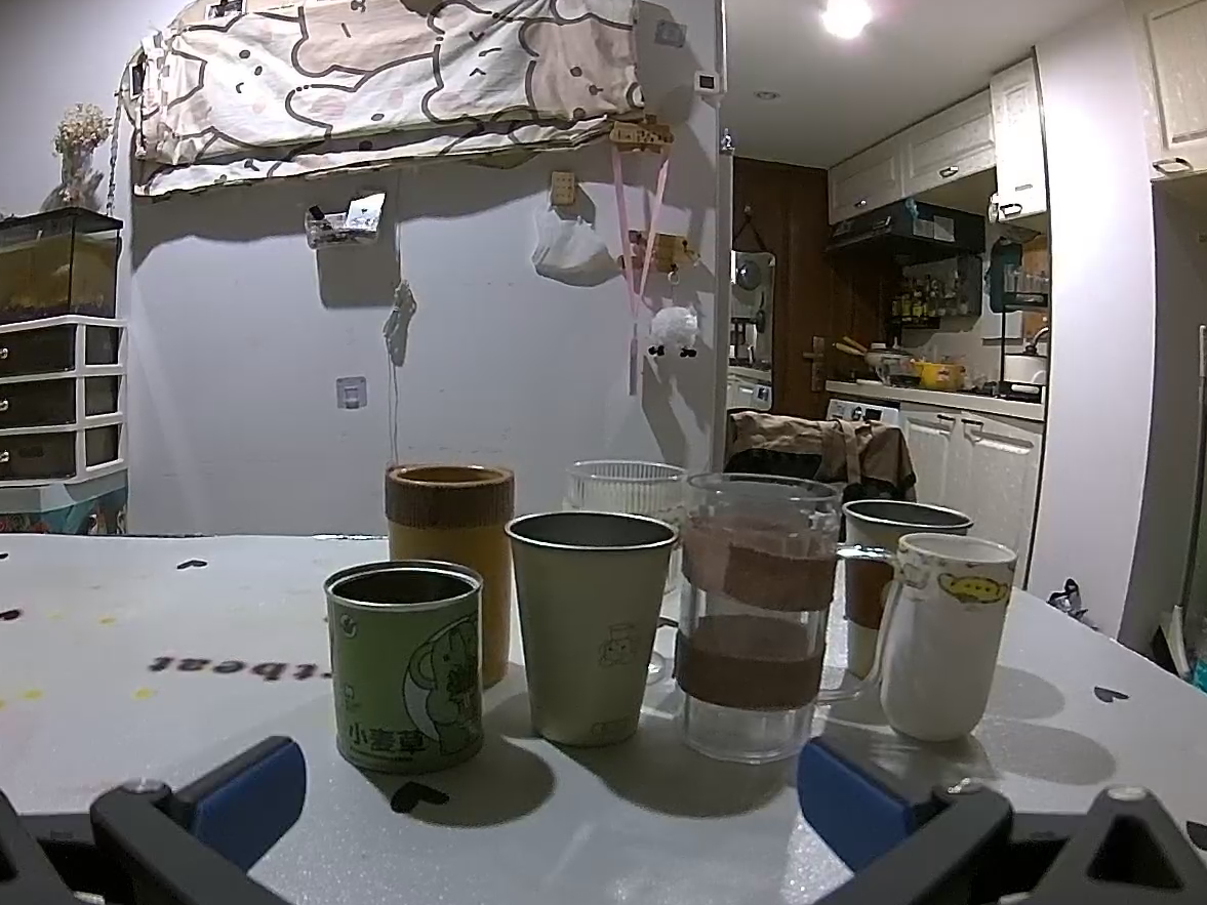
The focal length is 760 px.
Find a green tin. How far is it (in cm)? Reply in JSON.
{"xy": [405, 667], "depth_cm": 31.4}
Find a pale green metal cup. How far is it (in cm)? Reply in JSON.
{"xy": [591, 626], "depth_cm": 33.5}
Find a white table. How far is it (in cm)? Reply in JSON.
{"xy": [130, 601], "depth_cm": 53.8}
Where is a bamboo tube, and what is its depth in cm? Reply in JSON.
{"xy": [449, 548], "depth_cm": 39.3}
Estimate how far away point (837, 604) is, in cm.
52.6
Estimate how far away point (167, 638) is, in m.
0.470
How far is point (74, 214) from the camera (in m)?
1.014
